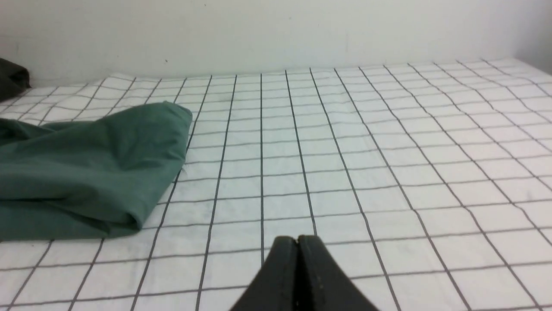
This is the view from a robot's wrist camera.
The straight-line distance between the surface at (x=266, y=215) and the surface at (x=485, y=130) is 13in.
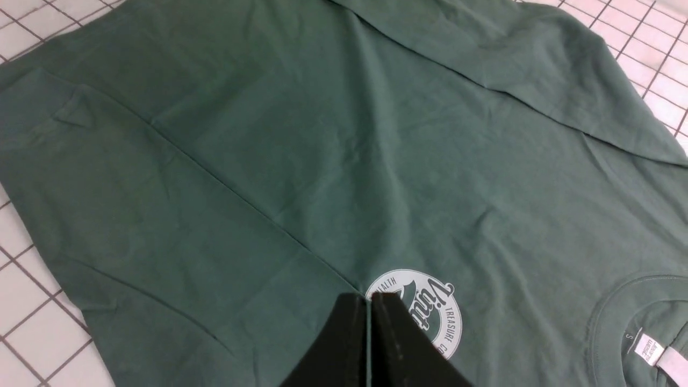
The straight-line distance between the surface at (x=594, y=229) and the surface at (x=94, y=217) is 17in.
